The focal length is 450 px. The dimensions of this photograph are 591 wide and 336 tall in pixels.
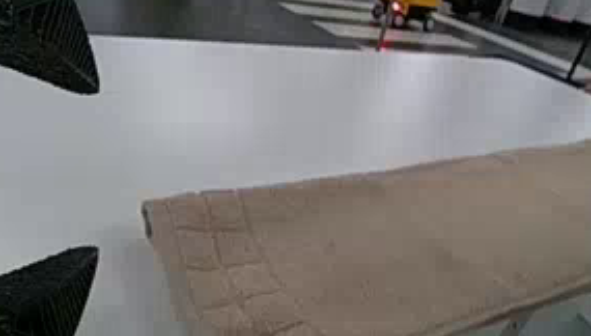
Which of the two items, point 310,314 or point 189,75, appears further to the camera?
point 189,75

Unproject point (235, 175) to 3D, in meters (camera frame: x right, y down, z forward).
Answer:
(-0.053, 0.006, 0.393)

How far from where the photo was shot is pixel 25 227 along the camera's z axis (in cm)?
28.0

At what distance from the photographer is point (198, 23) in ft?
13.665

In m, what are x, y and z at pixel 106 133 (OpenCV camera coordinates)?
(-0.178, -0.032, 0.411)

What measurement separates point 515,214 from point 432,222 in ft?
0.320

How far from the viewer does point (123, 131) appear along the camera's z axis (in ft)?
1.378

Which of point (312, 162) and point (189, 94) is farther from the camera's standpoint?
point (189, 94)

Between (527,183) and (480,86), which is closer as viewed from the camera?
(527,183)

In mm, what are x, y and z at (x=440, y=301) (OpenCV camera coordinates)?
(97, 90, 310)

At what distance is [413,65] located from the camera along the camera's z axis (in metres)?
0.884

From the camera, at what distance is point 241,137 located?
1.514 feet

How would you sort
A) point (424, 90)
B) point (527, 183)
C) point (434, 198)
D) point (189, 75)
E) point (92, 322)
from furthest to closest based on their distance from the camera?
point (424, 90), point (189, 75), point (527, 183), point (434, 198), point (92, 322)

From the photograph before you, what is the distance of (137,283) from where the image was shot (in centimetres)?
26.3

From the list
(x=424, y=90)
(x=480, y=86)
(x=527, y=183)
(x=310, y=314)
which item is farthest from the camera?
(x=480, y=86)

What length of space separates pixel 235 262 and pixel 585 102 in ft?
2.826

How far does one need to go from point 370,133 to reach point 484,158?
13.0 centimetres

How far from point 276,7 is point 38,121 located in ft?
17.854

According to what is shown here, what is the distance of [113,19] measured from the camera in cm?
377.8

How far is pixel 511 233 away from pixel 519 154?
7.49 inches

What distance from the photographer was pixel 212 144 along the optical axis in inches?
17.17

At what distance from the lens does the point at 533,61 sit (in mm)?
5676

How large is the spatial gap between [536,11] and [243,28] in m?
5.748
